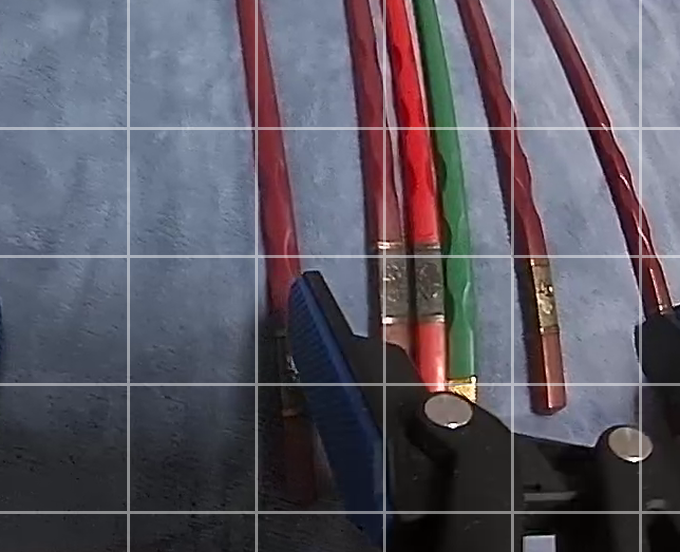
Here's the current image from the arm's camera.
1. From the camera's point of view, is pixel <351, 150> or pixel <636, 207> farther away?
The farther one is pixel <636, 207>.
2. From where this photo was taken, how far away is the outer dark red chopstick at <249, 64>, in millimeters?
It's 165 mm away.
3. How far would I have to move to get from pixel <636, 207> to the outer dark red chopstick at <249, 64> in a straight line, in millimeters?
I get 131 mm.
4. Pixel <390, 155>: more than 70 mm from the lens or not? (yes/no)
Yes
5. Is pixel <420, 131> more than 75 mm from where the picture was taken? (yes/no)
Yes
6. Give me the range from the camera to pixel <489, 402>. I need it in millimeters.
Pixel <489, 402> sits about 162 mm away.
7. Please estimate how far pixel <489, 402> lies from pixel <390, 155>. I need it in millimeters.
The distance is about 69 mm.
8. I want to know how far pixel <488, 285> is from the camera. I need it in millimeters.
The depth is 170 mm.
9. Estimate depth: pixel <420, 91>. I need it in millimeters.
Roughly 179 mm.
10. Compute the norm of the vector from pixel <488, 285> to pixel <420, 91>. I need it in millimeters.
Best guess: 57 mm.
